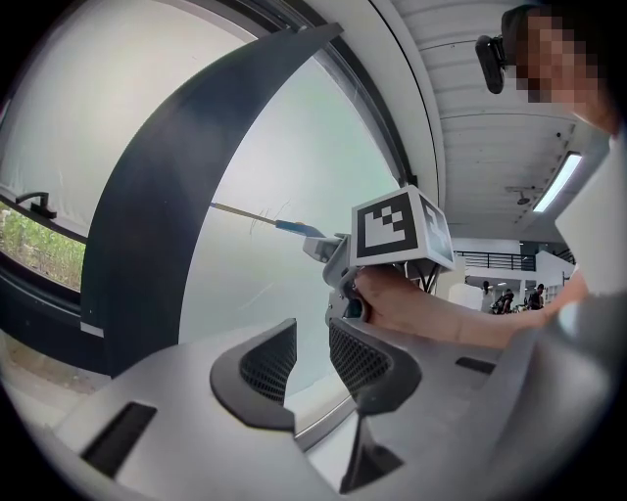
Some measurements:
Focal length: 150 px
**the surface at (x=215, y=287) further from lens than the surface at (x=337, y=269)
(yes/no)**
yes

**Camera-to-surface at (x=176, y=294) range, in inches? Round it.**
~4 inches

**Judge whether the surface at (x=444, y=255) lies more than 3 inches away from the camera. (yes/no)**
yes

